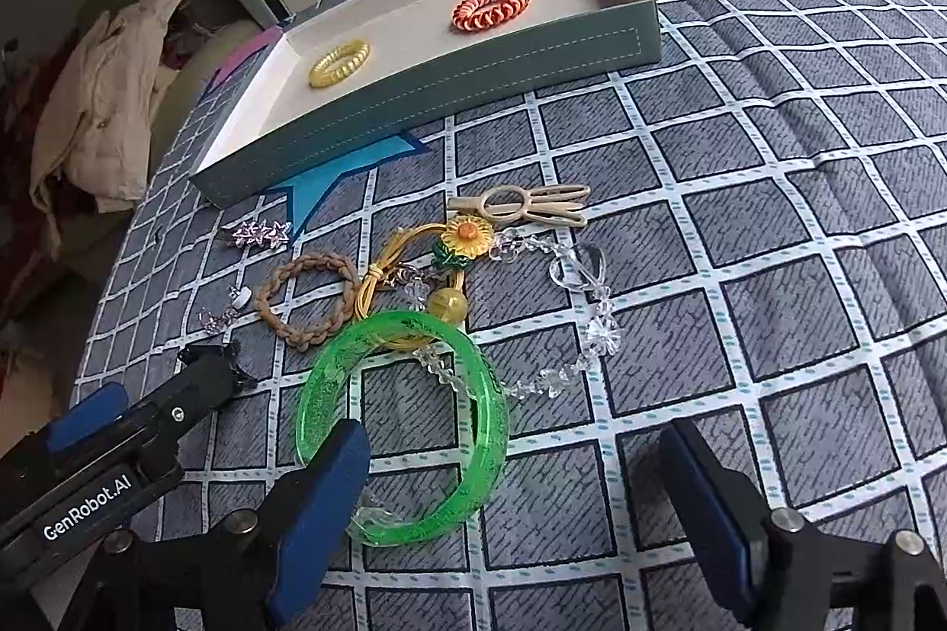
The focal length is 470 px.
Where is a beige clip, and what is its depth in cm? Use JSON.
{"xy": [547, 205], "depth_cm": 17.3}
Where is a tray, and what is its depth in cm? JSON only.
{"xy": [590, 20], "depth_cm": 18.2}
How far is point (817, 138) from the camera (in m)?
0.15
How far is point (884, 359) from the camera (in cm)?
10.9
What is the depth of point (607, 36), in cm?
19.0
